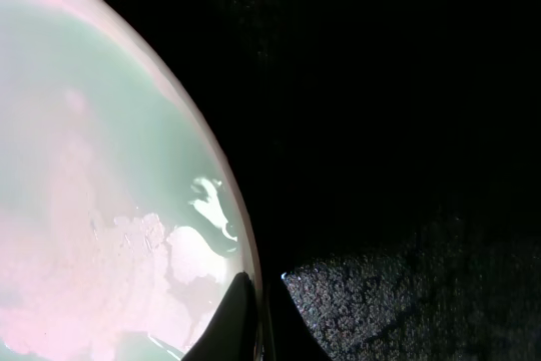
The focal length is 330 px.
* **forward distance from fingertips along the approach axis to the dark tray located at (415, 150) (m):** 0.007
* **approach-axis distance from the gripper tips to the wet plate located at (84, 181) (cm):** 2.5
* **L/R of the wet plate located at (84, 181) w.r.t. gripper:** left
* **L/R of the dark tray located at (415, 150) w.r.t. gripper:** right
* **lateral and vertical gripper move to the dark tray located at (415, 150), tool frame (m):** right by 0.042, up by 0.043
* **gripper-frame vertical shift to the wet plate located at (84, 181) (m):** up by 0.026
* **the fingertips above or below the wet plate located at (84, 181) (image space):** below
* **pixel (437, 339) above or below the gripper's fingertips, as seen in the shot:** below
